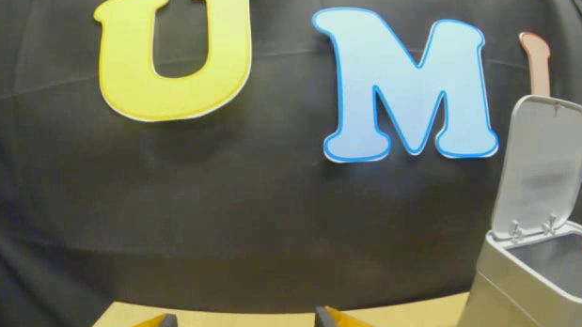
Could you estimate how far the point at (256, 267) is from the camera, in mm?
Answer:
Close to 535 millimeters.
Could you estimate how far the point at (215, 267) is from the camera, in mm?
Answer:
Close to 533 millimeters.
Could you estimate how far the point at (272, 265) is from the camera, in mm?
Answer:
Close to 535 millimeters.
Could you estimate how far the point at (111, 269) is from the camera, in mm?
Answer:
Close to 521 millimeters.
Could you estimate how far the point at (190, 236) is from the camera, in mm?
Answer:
Close to 517 millimeters.
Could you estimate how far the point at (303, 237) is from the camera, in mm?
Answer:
Close to 528 millimeters.
